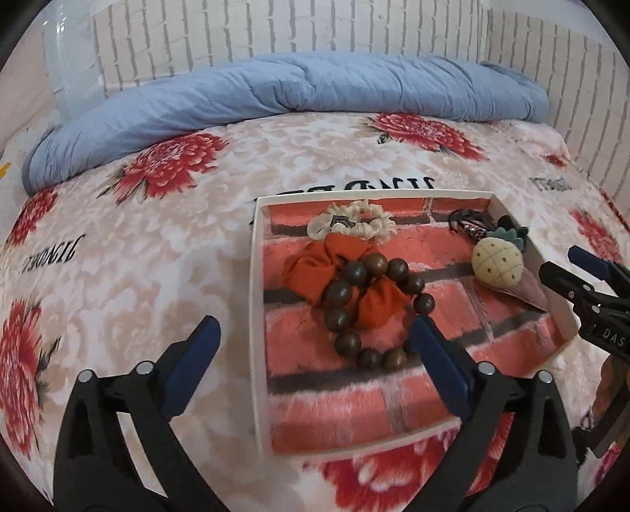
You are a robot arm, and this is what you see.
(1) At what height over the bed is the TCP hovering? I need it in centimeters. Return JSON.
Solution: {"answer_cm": 6.3}
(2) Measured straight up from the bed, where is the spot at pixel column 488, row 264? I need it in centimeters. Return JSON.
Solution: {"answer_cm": 2.7}
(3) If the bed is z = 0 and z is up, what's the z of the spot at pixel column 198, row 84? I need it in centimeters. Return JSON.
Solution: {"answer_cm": 11.5}
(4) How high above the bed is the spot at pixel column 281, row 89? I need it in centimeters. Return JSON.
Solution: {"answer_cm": 6.9}
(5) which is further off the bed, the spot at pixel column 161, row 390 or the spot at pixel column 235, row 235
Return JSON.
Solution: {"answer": "spot at pixel column 161, row 390"}
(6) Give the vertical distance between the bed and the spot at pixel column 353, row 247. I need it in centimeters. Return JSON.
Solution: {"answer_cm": 3.7}
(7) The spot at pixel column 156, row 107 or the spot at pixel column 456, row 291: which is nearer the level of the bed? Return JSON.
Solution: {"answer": "spot at pixel column 456, row 291"}
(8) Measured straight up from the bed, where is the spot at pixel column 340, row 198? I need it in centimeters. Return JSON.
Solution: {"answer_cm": 2.4}
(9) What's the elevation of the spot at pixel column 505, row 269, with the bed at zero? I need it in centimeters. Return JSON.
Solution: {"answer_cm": 3.4}
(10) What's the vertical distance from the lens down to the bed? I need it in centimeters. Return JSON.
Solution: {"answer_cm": 18.5}
